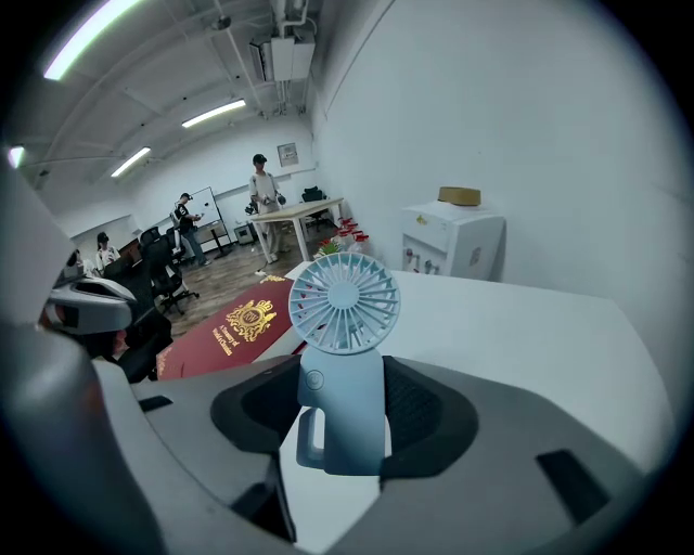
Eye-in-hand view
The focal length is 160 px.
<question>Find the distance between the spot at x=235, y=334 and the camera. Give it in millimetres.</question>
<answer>206 millimetres</answer>
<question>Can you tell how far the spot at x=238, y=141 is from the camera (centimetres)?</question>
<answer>292.9 centimetres</answer>
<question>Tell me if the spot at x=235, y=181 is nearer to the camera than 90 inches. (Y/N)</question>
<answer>N</answer>
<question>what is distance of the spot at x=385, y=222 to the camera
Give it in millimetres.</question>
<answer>1395 millimetres</answer>
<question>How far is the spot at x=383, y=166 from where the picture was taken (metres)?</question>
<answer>1.137 metres</answer>
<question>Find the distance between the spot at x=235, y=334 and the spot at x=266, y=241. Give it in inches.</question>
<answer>108.7 inches</answer>
